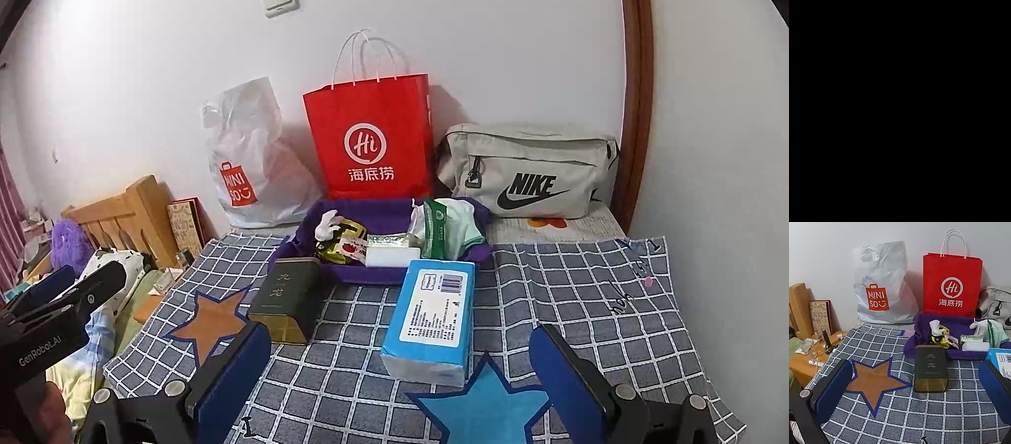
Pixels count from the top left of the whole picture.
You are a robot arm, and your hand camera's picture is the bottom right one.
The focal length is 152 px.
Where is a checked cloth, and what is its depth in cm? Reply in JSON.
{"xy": [942, 417], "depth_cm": 27.8}
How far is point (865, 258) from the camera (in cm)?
46.3
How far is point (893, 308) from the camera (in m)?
0.543
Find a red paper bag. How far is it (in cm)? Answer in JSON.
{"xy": [951, 284], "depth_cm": 55.0}
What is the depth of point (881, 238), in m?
0.596
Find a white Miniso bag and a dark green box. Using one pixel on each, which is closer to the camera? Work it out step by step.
White Miniso bag: pixel (881, 284), depth ≈ 49.3 cm
Dark green box: pixel (930, 368), depth ≈ 33.7 cm
Depths: 33.7 < 49.3
Answer: dark green box
